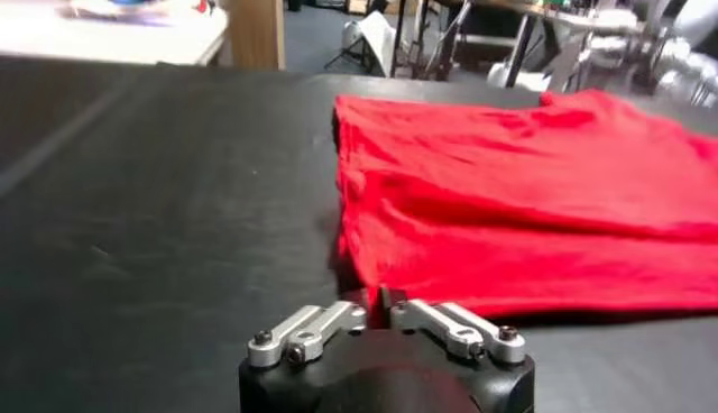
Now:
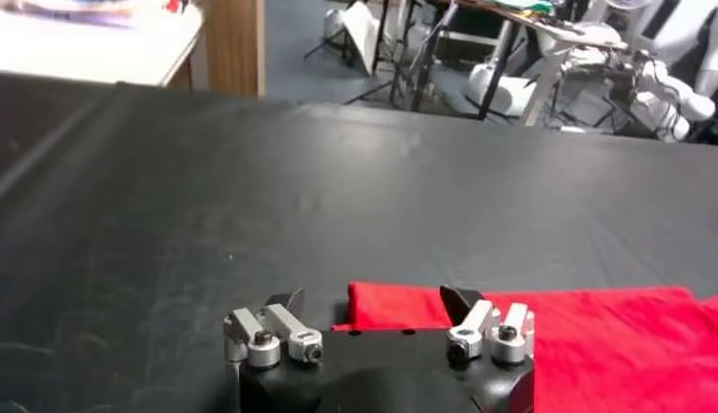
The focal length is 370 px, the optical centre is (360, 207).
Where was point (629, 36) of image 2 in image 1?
[649, 20]
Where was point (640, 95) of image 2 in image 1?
[662, 78]
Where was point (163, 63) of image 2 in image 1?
[196, 49]
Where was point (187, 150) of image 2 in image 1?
[218, 107]
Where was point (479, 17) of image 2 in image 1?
[496, 19]
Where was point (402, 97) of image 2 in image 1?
hidden
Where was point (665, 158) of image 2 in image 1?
[673, 112]
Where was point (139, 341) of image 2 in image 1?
[183, 224]
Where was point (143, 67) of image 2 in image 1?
[177, 54]
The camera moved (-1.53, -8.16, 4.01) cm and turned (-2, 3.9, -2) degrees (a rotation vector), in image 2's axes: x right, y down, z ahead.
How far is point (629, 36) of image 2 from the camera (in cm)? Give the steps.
In image 1: (649, 20)
Lens distortion: small
Corrected for the turn = (649, 20) rotated by (2, -3.9, 2) degrees = (621, 23)
Parallax in y = 23 − 36 = -13 px
Pixels from centre = 23 − 207 = -184 px
Depth = (focal length × move down − pixels from centre × move ahead) ÷ parallax = (370 × (-8.16) − (-184) × 4.01) ÷ (-13) = (-3019.2 − (-737.84)) ÷ (-13) = -2281.36 ÷ (-13) = 175.5 cm
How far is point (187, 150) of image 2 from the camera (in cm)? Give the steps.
In image 1: (218, 107)
Lens distortion: small
Corrected for the turn = (218, 107) rotated by (2, -3.9, 2) degrees = (191, 84)
Parallax in y = 84 − 150 = -66 px
Pixels from centre = 84 − 207 = -123 px
Depth = (focal length × move down − pixels from centre × move ahead) ÷ parallax = (370 × (-8.16) − (-123) × 4.01) ÷ (-66) = (-3019.2 − (-493.23)) ÷ (-66) = -2525.97 ÷ (-66) = 38.3 cm
